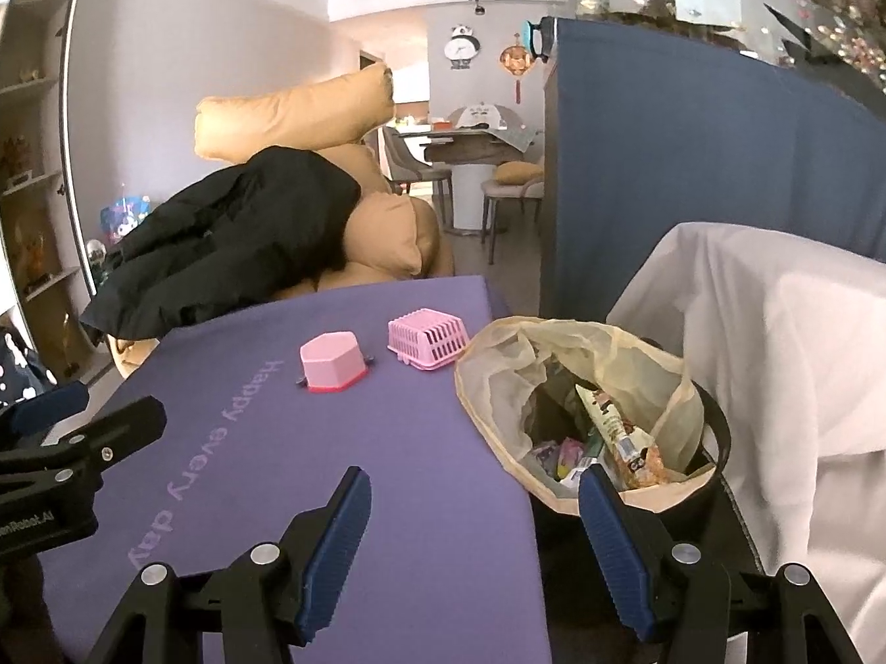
Find the true width of the pink box seen at (x=333, y=361). I'd put it at 5.8cm.
From the camera's point of view, which is nearer: the white sheet seen at (x=793, y=331) or the pink box seen at (x=333, y=361)? The white sheet is closer.
